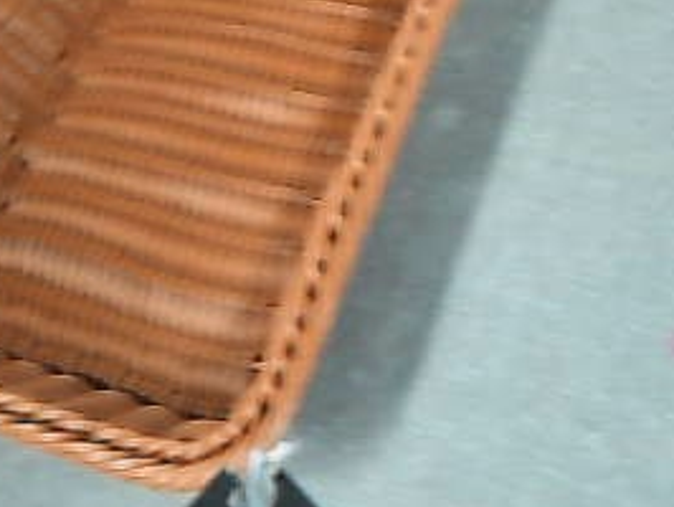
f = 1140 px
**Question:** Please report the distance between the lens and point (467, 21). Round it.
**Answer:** Seen from the camera, point (467, 21) lies at a depth of 46 centimeters.

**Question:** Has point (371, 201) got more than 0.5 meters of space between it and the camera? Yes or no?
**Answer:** no

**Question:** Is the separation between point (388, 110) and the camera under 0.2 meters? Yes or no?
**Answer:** no

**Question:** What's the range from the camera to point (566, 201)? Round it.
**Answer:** Point (566, 201) sits 42 centimeters from the camera.

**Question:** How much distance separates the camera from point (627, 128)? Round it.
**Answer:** From where the picture was taken, point (627, 128) is about 43 centimeters away.

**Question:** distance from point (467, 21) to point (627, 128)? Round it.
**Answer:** Measured point to point, point (467, 21) and point (627, 128) are 8 centimeters apart.

